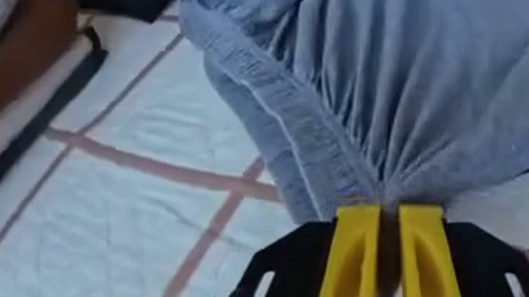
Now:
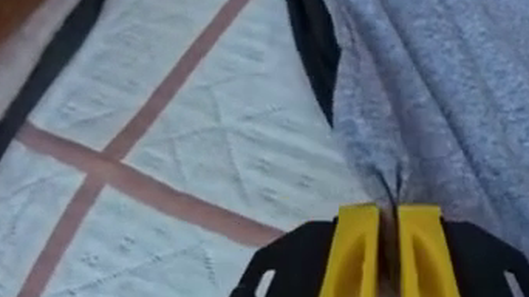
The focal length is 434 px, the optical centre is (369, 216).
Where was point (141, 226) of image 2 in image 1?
[84, 164]
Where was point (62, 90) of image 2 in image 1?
[70, 109]
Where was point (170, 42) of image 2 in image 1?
[126, 78]
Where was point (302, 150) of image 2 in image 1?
[170, 118]
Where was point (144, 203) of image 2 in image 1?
[89, 154]
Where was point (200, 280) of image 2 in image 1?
[100, 186]
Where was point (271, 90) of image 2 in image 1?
[166, 92]
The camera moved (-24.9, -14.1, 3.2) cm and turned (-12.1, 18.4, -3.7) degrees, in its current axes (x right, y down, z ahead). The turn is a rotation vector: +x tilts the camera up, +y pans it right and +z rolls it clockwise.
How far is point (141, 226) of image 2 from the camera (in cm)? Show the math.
Same point in image 1: (84, 164)
Lens distortion: too large to triangulate
Estimated depth ≈ 20.9 cm
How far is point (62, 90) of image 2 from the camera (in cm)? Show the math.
Same point in image 1: (70, 109)
Lens distortion: too large to triangulate
Estimated depth ≈ 22.2 cm
